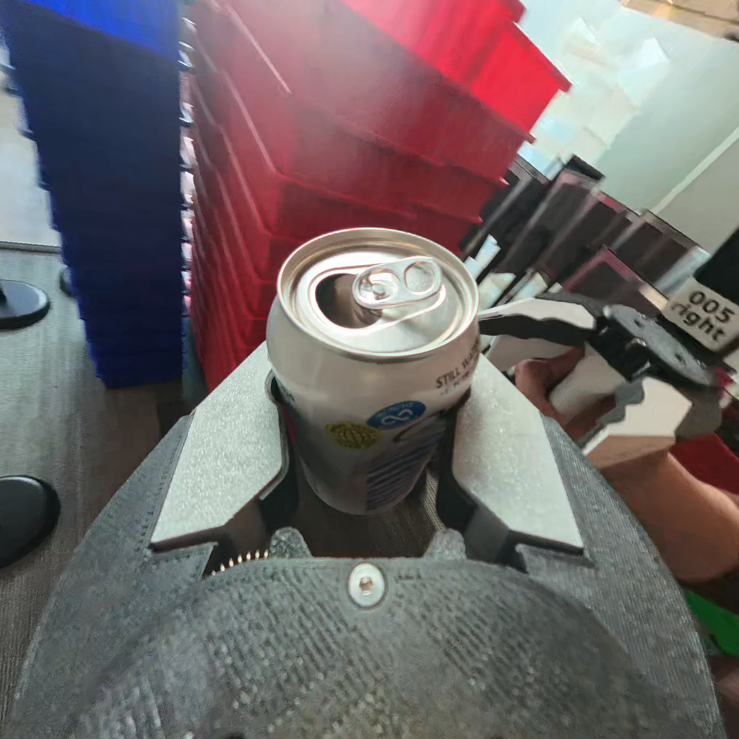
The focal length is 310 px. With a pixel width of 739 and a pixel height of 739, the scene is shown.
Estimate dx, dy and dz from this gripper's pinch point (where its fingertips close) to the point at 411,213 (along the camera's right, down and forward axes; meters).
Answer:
(0.082, -0.290, 0.453)

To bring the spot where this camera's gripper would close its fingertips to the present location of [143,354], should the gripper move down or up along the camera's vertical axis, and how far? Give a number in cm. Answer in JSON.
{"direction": "up", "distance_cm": 3.8}

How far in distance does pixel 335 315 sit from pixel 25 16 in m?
0.844

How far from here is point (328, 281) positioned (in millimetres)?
87

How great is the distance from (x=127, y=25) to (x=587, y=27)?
2.223 meters

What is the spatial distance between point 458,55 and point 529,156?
1727 mm

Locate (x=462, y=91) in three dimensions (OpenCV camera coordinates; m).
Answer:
(0.137, -0.410, 0.458)

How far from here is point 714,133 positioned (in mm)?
1459

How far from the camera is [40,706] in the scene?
4.1 centimetres

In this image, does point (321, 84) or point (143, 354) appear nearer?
point (321, 84)

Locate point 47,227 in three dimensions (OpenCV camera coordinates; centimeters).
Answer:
(-152.1, -67.3, 146.6)

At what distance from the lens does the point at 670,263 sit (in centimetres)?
104.3

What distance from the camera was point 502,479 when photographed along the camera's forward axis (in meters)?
0.071

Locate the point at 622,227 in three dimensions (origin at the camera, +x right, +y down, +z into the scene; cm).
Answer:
(89.0, -50.0, 109.2)

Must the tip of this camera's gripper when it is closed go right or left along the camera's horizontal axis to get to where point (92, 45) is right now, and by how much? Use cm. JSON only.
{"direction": "left", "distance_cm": 47.3}

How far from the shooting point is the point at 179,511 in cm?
6.4

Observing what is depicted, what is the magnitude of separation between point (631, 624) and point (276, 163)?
567 millimetres

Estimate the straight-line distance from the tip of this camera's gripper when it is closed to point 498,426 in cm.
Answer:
8.2

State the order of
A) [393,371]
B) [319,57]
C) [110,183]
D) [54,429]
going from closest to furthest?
[393,371] → [319,57] → [110,183] → [54,429]

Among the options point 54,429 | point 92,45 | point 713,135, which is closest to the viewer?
point 92,45

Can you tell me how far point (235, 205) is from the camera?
649 mm

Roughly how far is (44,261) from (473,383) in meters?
1.986

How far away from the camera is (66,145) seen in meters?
0.607

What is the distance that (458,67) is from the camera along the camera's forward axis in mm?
425

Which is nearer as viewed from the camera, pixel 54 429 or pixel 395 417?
pixel 395 417

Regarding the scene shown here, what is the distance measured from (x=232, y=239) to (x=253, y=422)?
28.78 inches
